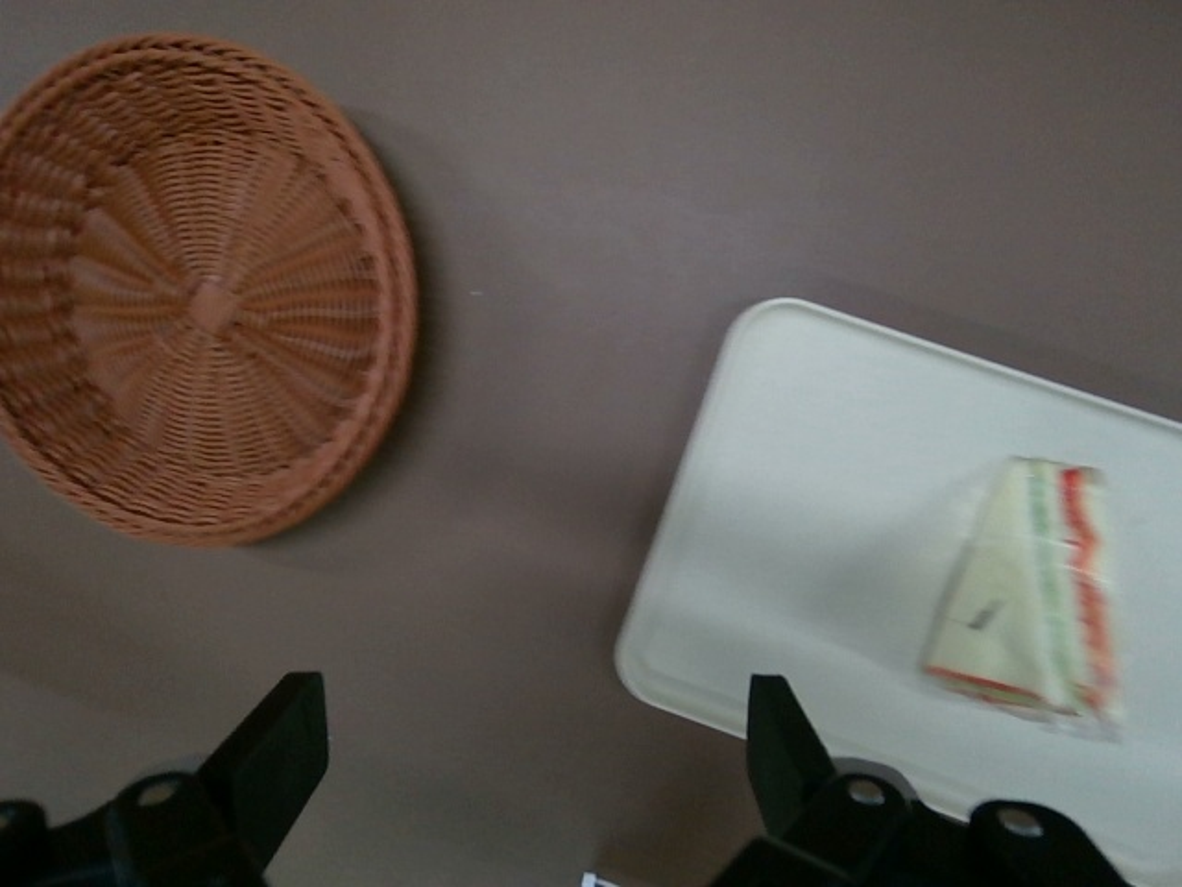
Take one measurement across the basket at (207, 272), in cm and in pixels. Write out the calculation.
True size ≈ 28.6 cm
Opposite edges: (207, 39), (207, 544)
Size in pixels = 544 - 39 = 505 px
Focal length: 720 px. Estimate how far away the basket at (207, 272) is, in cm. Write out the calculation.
Distance from the camera = focal length · true size / size in pixels = 720 · 28.6 / 505 = 40.8 cm
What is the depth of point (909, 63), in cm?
39.3
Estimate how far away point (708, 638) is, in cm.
45.1
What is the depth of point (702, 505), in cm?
44.0
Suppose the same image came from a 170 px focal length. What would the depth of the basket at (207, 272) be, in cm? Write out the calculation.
Distance from the camera = focal length · true size / size in pixels = 170 · 28.6 / 505 = 9.6 cm
